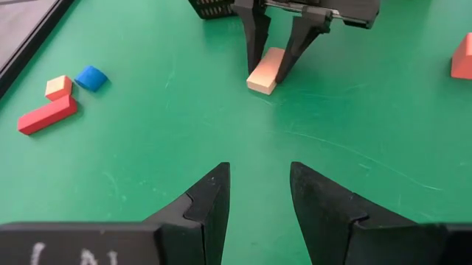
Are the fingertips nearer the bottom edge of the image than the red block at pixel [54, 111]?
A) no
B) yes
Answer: B
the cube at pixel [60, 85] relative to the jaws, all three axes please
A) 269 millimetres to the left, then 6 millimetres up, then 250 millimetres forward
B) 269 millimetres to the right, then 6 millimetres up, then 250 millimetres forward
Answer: A
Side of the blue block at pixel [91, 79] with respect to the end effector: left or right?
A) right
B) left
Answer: B
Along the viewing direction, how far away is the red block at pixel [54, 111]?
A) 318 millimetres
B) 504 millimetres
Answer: A
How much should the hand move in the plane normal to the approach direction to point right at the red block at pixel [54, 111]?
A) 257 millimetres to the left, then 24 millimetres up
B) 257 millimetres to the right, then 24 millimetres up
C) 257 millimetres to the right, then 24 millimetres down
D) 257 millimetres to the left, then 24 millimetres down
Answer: D
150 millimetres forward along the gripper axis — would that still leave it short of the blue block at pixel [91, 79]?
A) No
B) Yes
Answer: B
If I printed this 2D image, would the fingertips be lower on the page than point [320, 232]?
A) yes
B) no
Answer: B
